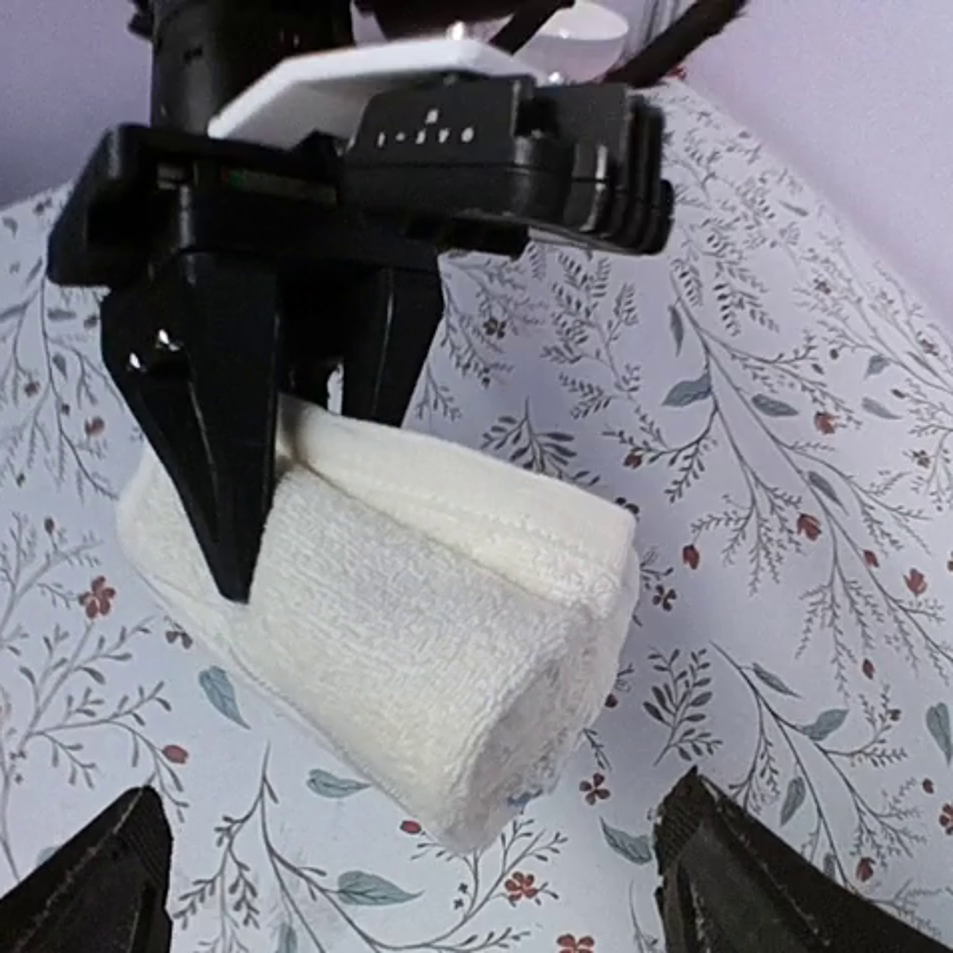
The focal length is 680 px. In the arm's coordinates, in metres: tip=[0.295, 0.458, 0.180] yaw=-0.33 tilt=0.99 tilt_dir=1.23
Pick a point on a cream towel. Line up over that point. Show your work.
Cream towel: at (436, 618)
Going straight down, the gripper lands at: (411, 840)
Error right in the picture ≈ 0.005 m
Error up in the picture ≈ 0.035 m
Picture right, in the arm's axes = (cos(yaw), sin(yaw)) = (cos(-0.33), sin(-0.33)) = (0.946, -0.324)
Picture up, in the arm's axes = (-sin(yaw), cos(yaw)) = (0.324, 0.946)
Move = error right * picture right + error up * picture up = 0.005 * (0.946, -0.324) + 0.035 * (0.324, 0.946) = (0.016, 0.031) m
New position = tip + move = (0.295, 0.458) + (0.016, 0.031) = (0.311, 0.489) m
Length of the move = sqrt(0.016^2 + 0.031^2) = 0.035 m
Lined up before moving (within 0.02 m)? 0.035 >= 0.02, so no
